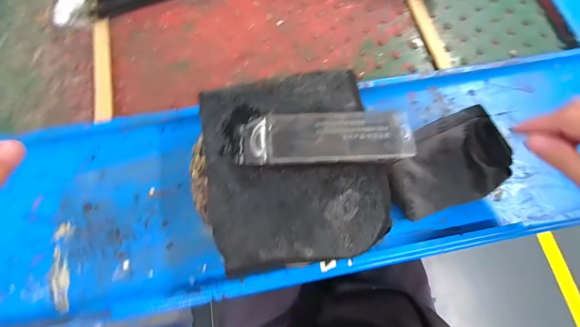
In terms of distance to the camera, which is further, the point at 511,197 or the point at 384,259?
the point at 511,197

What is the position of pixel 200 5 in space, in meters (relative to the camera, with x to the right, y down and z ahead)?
(-0.129, -0.228, 0.434)

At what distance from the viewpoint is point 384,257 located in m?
0.296

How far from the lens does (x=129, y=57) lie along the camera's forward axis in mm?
393

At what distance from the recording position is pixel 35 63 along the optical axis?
1.290 ft

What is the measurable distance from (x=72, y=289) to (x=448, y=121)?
0.421 metres

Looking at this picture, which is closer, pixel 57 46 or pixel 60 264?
pixel 60 264

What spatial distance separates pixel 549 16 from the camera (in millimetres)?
450

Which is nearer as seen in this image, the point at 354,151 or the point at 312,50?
the point at 354,151

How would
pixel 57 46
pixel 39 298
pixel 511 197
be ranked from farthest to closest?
pixel 57 46
pixel 511 197
pixel 39 298

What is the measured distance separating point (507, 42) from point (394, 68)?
0.592 feet

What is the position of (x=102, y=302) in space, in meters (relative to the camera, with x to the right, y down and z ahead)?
(-0.172, 0.127, 0.277)

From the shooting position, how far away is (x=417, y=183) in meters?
0.302

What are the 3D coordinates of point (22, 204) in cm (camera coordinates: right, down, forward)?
(-27.1, 4.2, 30.5)

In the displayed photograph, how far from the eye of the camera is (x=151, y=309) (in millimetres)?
273

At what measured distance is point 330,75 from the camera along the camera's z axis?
0.987 ft

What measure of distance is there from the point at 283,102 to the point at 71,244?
0.831 ft

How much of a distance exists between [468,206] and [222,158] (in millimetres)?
268

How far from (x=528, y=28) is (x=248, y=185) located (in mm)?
480

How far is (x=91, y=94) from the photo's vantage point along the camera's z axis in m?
0.373

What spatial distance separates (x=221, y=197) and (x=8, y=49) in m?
0.384

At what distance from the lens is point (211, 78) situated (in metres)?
0.388

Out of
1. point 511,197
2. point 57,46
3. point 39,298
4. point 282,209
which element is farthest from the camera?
point 57,46
